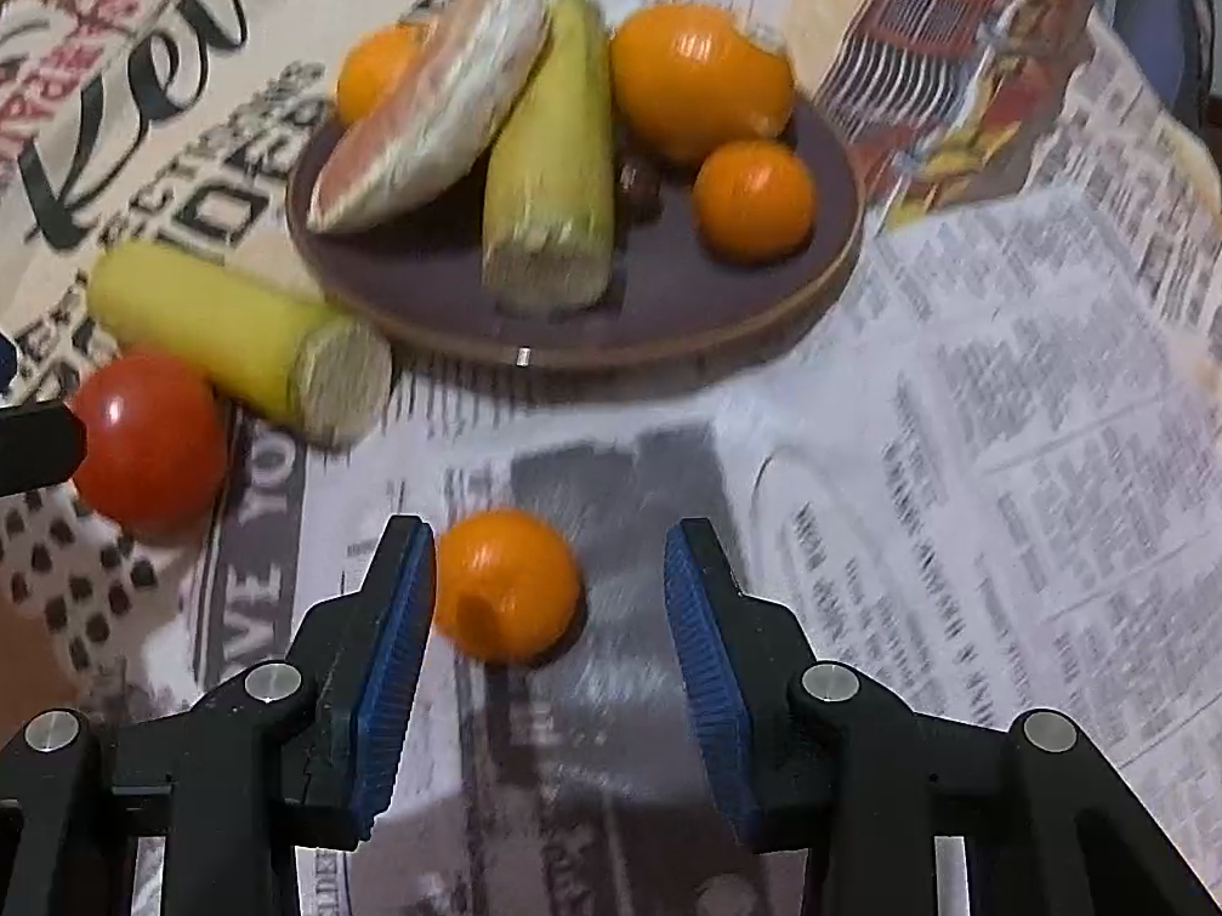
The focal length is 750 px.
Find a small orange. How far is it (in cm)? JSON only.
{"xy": [507, 576], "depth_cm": 15.3}
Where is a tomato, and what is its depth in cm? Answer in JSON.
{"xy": [151, 473], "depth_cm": 17.1}
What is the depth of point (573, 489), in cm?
18.8
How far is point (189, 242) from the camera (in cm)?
26.1
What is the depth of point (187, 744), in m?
0.065
